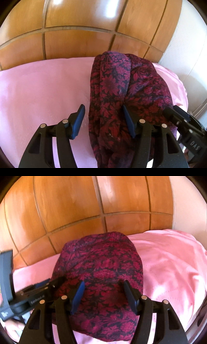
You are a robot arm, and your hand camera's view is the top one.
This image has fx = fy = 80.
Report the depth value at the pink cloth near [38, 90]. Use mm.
About 185 mm from the camera.

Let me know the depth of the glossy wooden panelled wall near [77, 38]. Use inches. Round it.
Approximately 14 in.

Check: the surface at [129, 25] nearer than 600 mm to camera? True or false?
True

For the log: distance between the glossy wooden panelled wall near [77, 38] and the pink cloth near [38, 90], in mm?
I get 327 mm.

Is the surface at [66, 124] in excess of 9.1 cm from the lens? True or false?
False

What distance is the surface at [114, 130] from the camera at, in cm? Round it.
Estimated at 9 cm.

